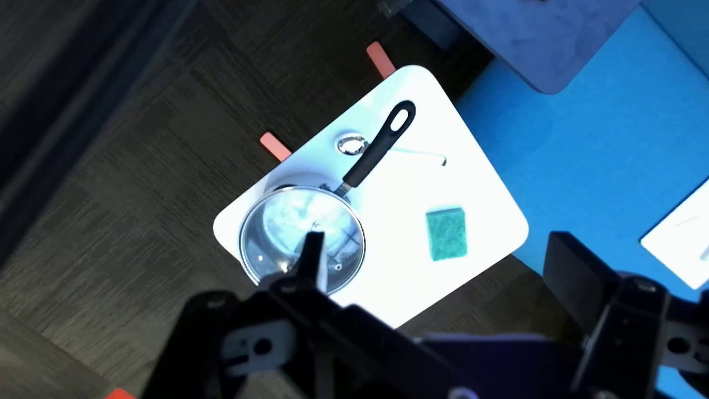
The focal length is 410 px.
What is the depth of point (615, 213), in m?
0.86
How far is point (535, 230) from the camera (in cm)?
87.1
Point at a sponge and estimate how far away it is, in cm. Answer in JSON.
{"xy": [446, 236], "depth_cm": 66.2}
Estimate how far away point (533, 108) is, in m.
0.78
